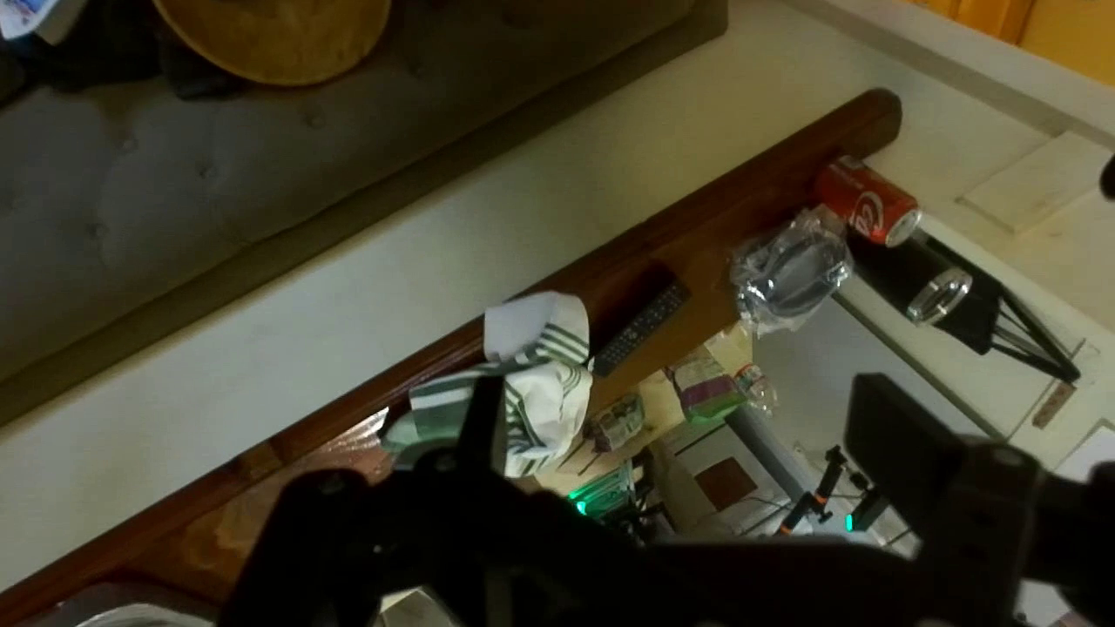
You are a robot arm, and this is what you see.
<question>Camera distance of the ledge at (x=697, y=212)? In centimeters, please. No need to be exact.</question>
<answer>77</answer>
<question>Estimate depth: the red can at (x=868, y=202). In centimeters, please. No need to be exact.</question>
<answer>76</answer>
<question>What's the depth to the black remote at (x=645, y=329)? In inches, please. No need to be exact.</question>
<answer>32</answer>
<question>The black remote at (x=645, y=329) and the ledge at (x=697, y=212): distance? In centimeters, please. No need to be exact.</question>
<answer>16</answer>
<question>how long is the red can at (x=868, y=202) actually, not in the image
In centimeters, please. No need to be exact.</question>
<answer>13</answer>
